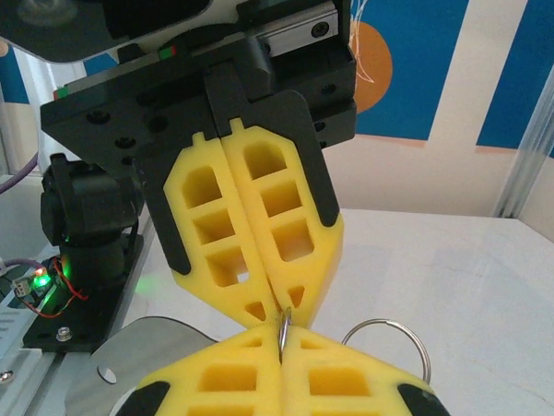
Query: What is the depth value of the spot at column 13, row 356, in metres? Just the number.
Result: 0.315
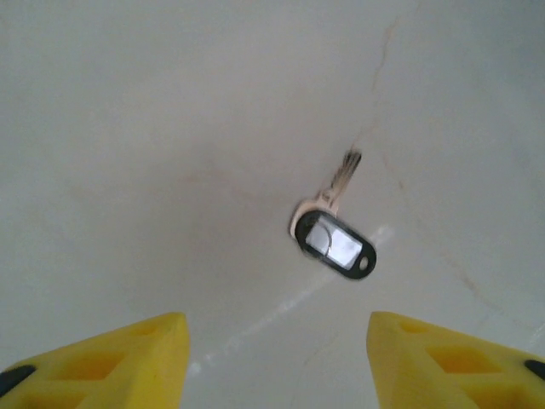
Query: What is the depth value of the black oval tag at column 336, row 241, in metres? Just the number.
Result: 0.170
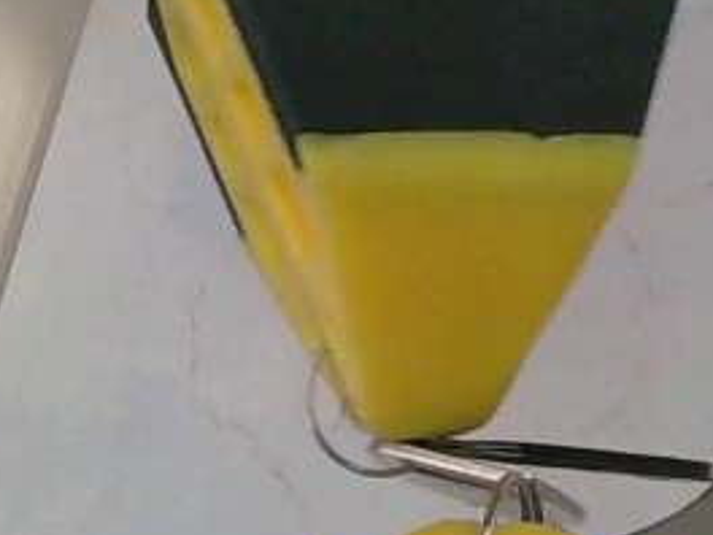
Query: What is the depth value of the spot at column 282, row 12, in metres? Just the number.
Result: 0.099
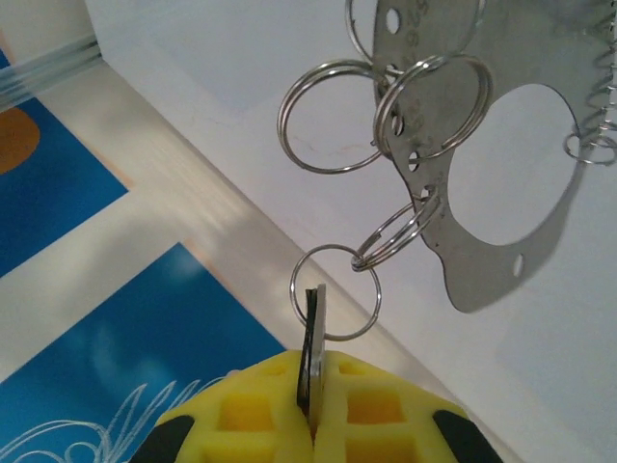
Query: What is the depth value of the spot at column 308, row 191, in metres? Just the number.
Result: 0.501
